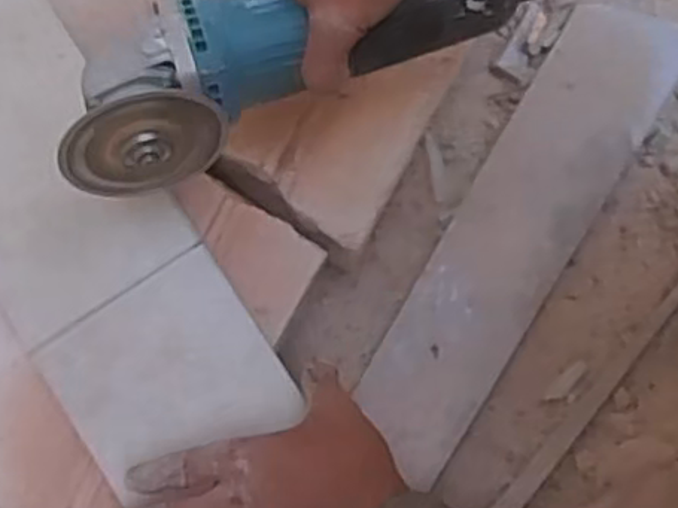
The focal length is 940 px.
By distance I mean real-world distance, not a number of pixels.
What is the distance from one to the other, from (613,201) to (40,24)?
0.418 metres

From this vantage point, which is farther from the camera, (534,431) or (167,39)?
(534,431)

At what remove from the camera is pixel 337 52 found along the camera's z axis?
480 millimetres

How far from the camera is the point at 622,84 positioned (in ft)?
2.268

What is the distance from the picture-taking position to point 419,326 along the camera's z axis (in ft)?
2.141

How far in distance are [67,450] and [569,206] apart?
381mm

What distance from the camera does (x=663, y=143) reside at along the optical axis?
693mm

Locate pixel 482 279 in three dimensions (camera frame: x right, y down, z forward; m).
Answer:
(0.099, 0.017, 0.666)

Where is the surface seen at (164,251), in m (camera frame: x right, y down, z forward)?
(-0.112, -0.002, 0.594)

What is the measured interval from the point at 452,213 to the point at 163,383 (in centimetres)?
24.2

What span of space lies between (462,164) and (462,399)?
169 millimetres

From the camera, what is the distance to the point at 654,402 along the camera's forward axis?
26.37 inches

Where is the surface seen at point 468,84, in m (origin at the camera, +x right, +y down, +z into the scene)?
(0.096, -0.128, 0.702)

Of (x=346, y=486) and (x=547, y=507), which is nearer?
(x=346, y=486)

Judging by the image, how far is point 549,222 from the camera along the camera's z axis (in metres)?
0.675

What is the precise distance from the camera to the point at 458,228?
26.24 inches

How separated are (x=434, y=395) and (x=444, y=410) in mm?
12

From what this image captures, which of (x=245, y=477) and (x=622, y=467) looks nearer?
(x=245, y=477)

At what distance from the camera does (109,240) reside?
1.948ft

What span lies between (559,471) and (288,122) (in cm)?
29.6

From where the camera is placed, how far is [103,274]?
58.8cm
